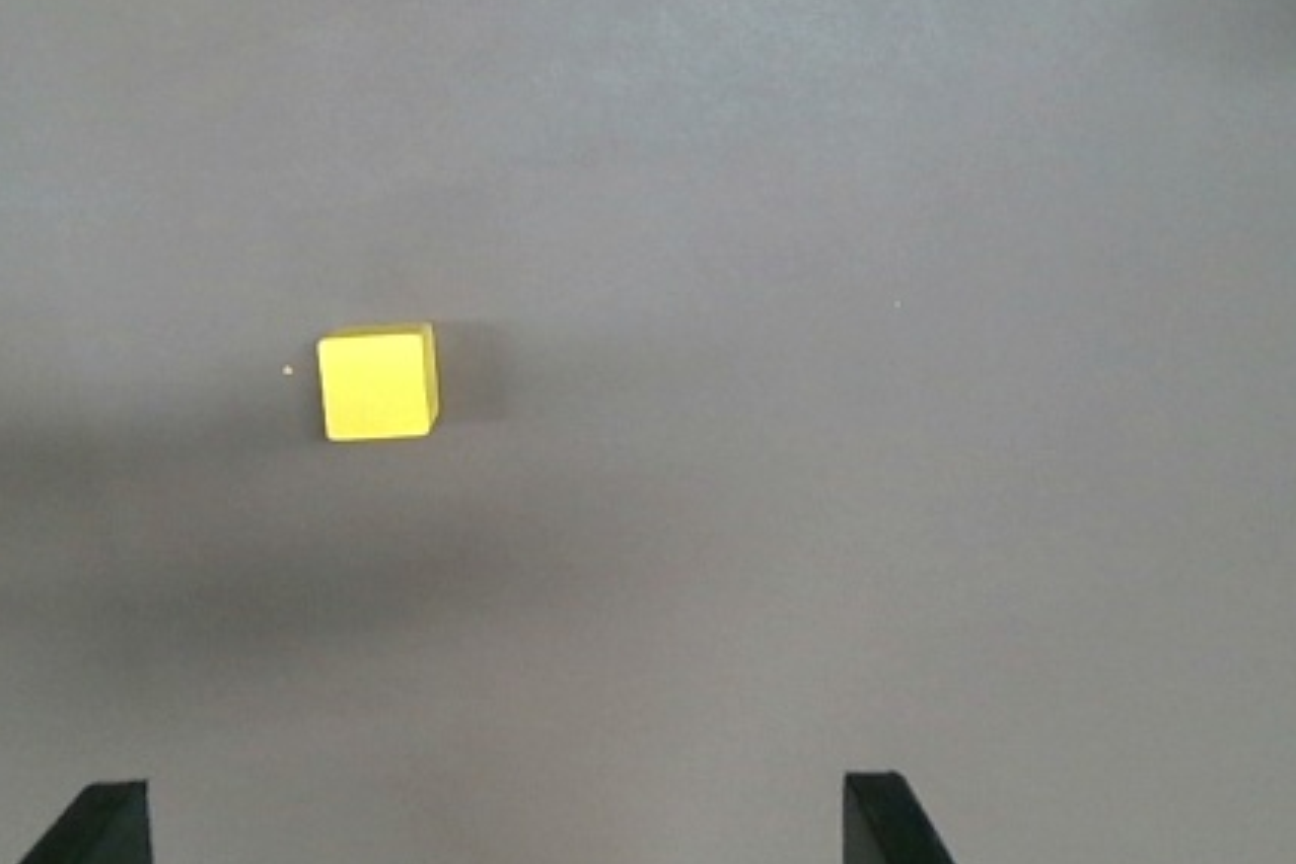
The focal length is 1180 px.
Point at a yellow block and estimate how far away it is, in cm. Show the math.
Location: (375, 366)
Edge pixels: (323, 387), (435, 378)
Apparent size = √((435 − 323)² + (387 − 378)²) = 112 px
Actual size ≈ 5.3 cm
Distance from the camera = focal length × actual size ÷ apparent size = 1180 × 5.3 ÷ 112 = 55.8 cm
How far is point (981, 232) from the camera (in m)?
0.582
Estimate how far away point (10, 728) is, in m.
0.646
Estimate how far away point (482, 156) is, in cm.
58.4
